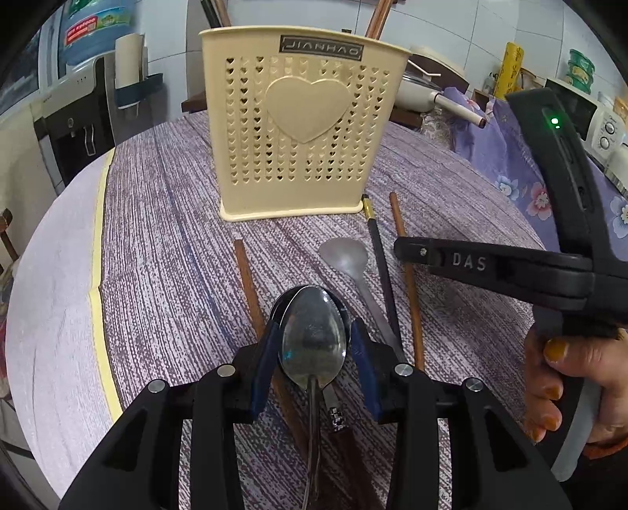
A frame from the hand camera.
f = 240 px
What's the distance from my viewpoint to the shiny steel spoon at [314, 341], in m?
0.121 m.
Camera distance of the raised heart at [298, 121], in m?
0.141 m.
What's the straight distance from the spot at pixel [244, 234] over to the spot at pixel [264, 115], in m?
0.094 m.
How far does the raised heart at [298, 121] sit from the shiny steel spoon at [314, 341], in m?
0.138 m.
